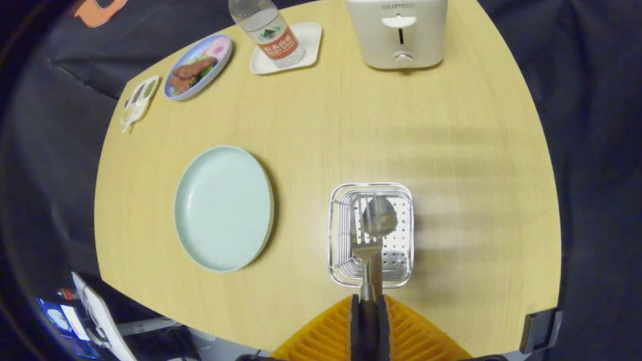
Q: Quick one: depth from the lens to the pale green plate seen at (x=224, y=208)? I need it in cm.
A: roughly 38.5 centimeters
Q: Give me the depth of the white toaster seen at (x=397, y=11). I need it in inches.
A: roughly 8.5 inches
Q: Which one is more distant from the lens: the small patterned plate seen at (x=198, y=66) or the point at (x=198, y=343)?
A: the point at (x=198, y=343)
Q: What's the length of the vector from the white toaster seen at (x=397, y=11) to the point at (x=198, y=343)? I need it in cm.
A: roughly 188.2 centimeters
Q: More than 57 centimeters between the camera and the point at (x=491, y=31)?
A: no
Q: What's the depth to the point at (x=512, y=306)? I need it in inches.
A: roughly 8.7 inches
